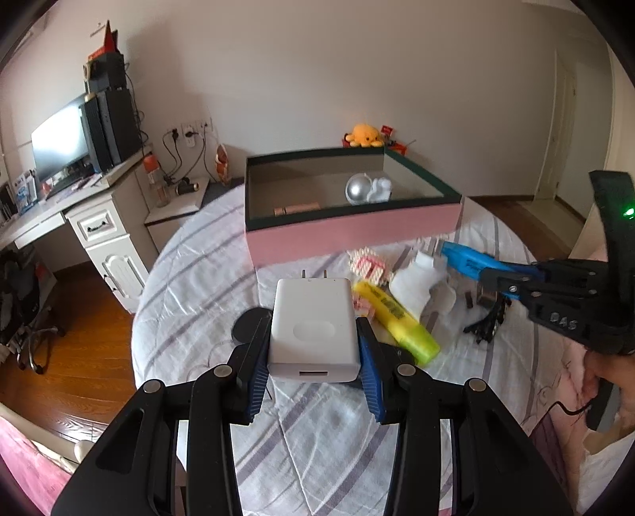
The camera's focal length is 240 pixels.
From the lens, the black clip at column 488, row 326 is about 17.9 centimetres away.
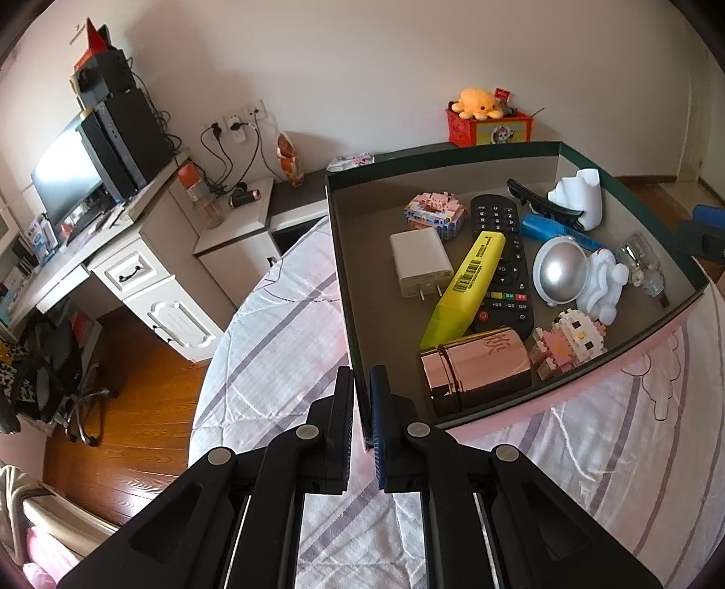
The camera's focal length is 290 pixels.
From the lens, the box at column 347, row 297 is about 15.2 centimetres away.
